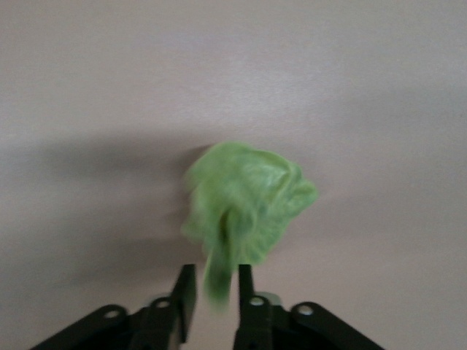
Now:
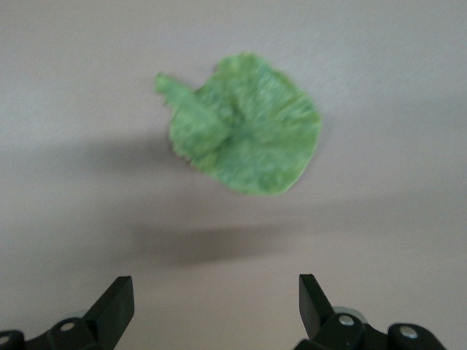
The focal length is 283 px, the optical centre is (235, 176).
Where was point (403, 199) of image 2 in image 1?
[399, 260]
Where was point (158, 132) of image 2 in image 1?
[139, 209]
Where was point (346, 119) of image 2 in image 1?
[339, 184]
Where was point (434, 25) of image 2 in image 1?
[421, 90]
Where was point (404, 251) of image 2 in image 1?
[403, 311]
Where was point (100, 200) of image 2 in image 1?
[74, 287]
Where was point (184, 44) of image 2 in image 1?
[165, 114]
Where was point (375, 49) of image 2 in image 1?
[366, 114]
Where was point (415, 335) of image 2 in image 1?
on the gripper
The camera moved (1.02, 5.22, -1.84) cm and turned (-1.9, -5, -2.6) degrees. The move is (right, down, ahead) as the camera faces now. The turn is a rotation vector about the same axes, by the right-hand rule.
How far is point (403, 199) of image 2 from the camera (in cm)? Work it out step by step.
Same point in image 1: (399, 260)
Lens distortion: small
Without the rotation = (399, 260) rotated by (1.9, 5, 2.6) degrees = (428, 263)
Shift in y = 263 - 199 = 64 px
Pixels from centre = 263 - 176 = 87 px
Depth = (focal length × move down - pixels from centre × move ahead) / shift = (283 × 5.22 - 87 × (-1.84)) / 64 = (1477.26 - (-160.08)) / 64 = 1637.34 / 64 = 25.6 cm
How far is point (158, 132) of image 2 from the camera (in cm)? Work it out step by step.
Same point in image 1: (139, 209)
Lens distortion: small
Without the rotation = (139, 209) rotated by (1.9, 5, 2.6) degrees = (165, 195)
Shift in y = 195 - 132 = 63 px
Pixels from centre = 195 - 176 = 19 px
Depth = (focal length × move down - pixels from centre × move ahead) / shift = (283 × 5.22 - 19 × (-1.84)) / 63 = (1477.26 - (-34.96)) / 63 = 1512.22 / 63 = 24.0 cm
